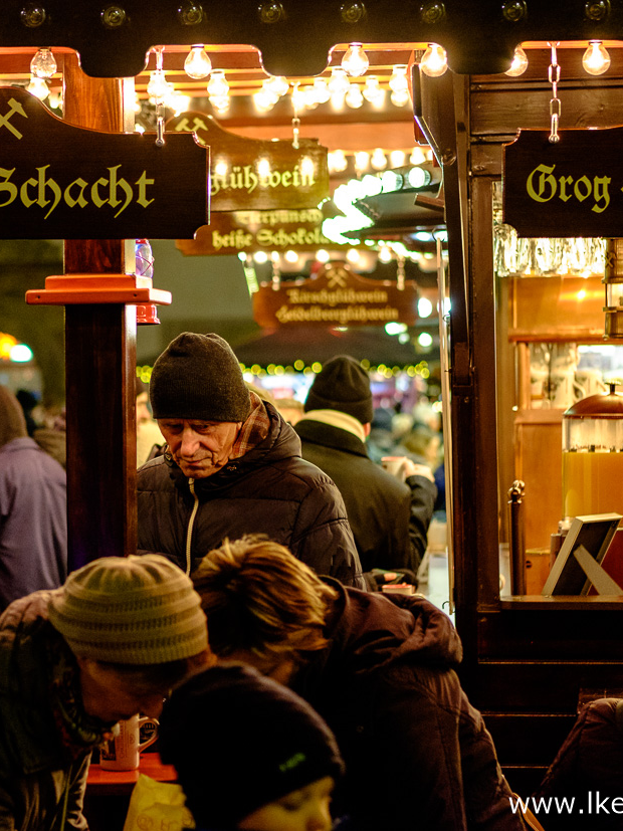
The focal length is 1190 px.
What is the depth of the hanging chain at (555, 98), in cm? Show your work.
Edge pixels: (554, 43), (554, 143)
Physical size ≈ 28.6 cm
Size in the image = 143 - 43 = 100 px
Depth = focal length × physical size / size in the image = 1190 × 28.6 / 100 = 340.3 cm
